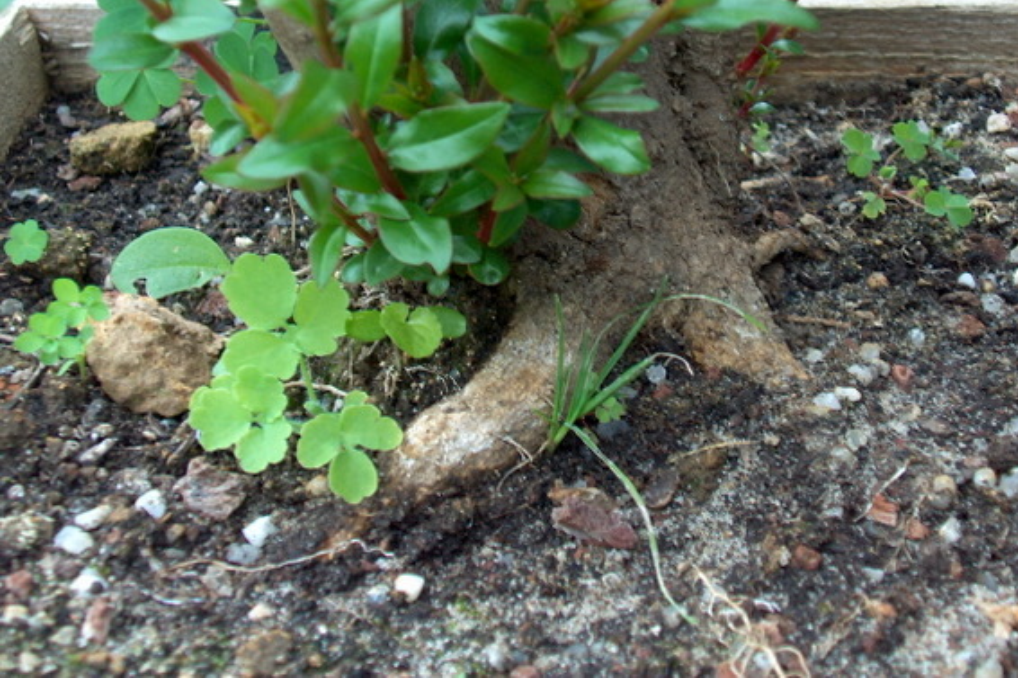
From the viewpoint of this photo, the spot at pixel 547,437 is 13.9in away.
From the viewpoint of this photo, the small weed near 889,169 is 16.9in away.
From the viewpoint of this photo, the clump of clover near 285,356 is 13.4in away.
